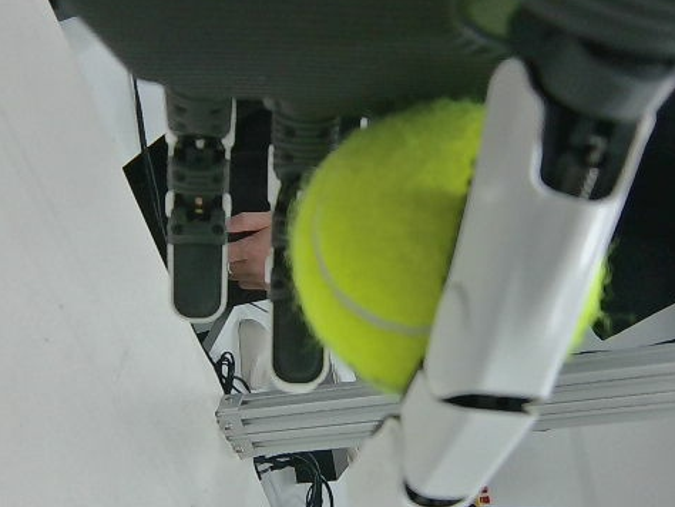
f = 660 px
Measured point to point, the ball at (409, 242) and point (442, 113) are 2 cm apart.
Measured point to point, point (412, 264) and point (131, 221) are 52 cm apart.
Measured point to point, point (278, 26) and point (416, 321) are 5 cm apart.
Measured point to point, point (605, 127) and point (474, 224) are 2 cm apart.
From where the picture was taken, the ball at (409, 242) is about 10 cm away.
